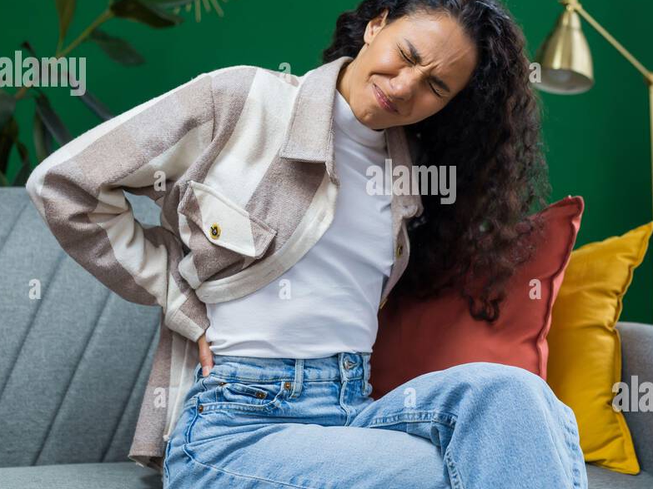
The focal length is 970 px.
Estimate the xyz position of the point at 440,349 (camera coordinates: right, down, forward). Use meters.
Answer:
(0.19, 0.18, 1.61)

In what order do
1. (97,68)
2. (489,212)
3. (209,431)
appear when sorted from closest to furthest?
(209,431), (489,212), (97,68)

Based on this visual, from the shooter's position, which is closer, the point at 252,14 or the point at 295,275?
the point at 295,275

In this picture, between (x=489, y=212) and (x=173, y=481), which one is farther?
(x=489, y=212)

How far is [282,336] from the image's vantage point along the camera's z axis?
1391 mm

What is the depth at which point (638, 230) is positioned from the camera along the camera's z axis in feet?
5.83

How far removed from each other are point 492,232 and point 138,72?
158 centimetres

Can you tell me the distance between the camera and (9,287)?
1.73 metres

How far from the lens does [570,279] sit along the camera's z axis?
1747mm

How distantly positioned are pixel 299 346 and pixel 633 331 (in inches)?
26.0

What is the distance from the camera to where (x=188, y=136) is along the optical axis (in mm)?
1404

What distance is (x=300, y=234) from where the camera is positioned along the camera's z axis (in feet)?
4.61

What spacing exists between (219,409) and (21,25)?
1853 mm

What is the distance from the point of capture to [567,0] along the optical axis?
2.37 metres

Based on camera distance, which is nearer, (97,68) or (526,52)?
(526,52)

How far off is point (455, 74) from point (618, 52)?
167 cm

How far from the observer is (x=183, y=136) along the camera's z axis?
1.40m

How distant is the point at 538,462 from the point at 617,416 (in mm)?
546

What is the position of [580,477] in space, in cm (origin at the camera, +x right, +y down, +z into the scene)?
(32, 29, 119)

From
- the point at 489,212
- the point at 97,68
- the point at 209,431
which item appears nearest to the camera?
the point at 209,431

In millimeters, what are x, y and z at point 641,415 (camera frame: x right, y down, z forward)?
(530, 288, 1593)

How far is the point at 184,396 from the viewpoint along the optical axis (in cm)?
146

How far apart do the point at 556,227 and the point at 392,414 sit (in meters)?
0.54
